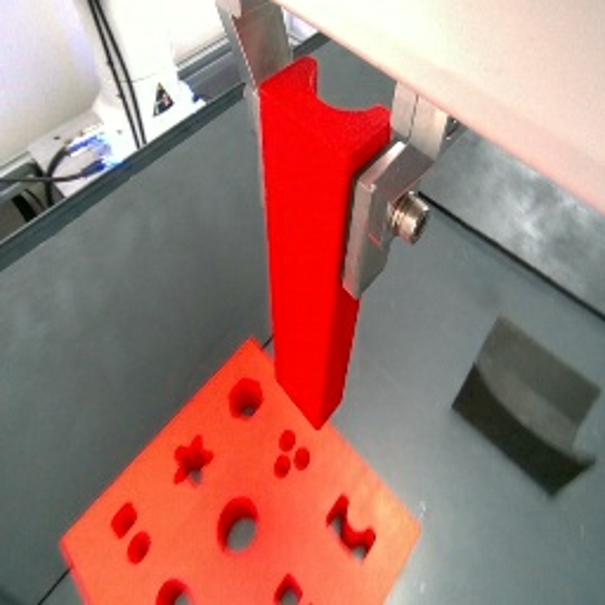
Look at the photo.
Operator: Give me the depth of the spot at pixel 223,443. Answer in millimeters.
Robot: 370 millimeters from the camera.
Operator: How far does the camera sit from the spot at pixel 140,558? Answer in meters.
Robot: Somewhere near 0.336 meters.
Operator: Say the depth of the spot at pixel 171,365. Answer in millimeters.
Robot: Approximately 412 millimeters.
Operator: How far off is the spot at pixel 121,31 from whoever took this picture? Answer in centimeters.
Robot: The camera is 46.5 centimeters from the spot at pixel 121,31.
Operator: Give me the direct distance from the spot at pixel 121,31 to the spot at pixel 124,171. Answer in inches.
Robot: It comes to 6.3 inches.
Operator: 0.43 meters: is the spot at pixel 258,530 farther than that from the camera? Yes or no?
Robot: no
